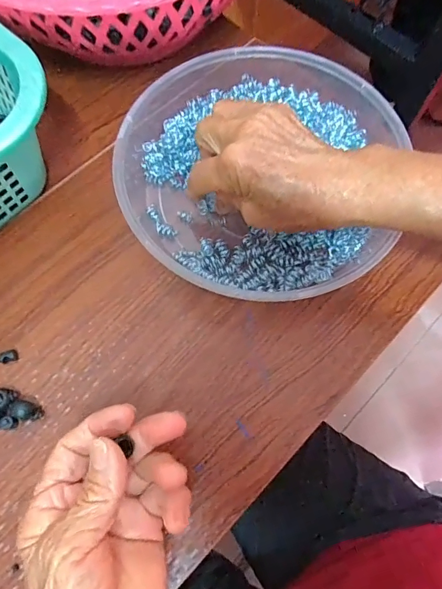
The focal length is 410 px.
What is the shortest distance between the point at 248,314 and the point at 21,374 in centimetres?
17.2

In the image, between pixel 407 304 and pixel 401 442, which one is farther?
pixel 401 442

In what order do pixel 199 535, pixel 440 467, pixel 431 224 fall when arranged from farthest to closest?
pixel 440 467 → pixel 199 535 → pixel 431 224

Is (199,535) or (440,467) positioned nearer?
(199,535)

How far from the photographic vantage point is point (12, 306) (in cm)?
31.9

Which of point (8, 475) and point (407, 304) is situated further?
point (407, 304)

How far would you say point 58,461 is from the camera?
0.228 meters

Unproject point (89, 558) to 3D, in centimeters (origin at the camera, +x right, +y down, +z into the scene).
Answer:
(-6.2, 12.4, 19.4)

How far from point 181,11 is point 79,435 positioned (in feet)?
1.050

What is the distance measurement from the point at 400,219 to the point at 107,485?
0.701 ft

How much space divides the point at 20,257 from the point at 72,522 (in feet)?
0.696

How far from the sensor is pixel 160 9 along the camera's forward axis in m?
0.315

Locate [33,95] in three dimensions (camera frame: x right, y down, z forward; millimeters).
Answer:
(-119, -127, 263)

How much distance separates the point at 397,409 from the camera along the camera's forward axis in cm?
81.6

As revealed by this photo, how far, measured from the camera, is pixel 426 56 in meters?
0.428

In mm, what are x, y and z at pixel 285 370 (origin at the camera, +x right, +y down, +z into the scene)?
(47, 55, 300)

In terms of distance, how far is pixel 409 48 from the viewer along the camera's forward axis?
1.441 feet

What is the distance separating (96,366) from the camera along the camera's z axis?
30.7 centimetres

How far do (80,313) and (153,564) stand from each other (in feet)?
0.586

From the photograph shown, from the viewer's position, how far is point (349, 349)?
309mm

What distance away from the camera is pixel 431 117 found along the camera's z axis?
1.115 meters

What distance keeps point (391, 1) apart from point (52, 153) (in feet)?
1.257

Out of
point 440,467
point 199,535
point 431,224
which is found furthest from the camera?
point 440,467
